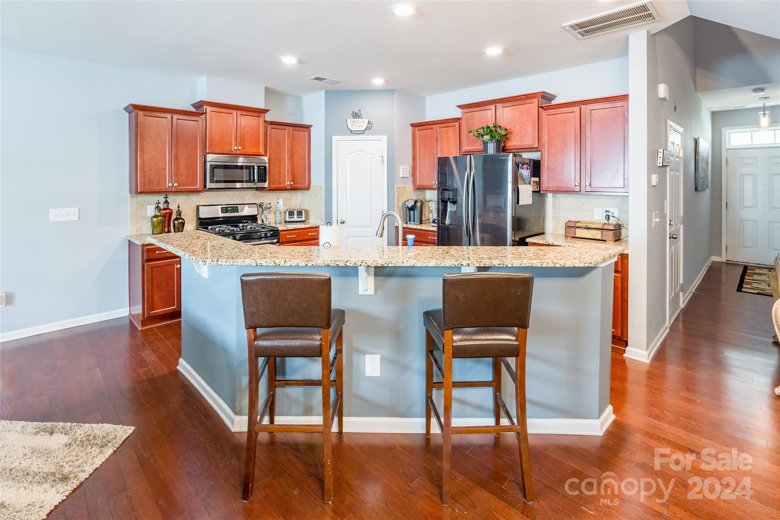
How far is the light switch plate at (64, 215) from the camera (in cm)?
350.0
